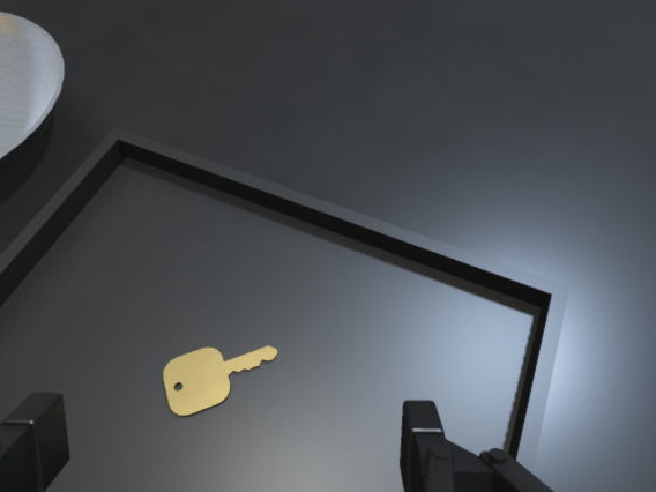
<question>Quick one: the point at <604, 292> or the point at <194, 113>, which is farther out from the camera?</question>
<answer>The point at <194, 113>.</answer>
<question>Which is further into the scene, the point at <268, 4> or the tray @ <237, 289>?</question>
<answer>The point at <268, 4>.</answer>
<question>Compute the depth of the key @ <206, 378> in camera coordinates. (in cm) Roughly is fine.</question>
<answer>24 centimetres.</answer>
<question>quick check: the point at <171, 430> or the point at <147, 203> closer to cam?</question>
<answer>The point at <171, 430>.</answer>
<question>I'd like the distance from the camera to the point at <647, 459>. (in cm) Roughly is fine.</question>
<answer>23 centimetres.</answer>
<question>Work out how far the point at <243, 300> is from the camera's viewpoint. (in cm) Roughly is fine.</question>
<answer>27 centimetres.</answer>
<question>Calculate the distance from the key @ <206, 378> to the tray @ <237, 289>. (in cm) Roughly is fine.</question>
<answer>5 centimetres.</answer>
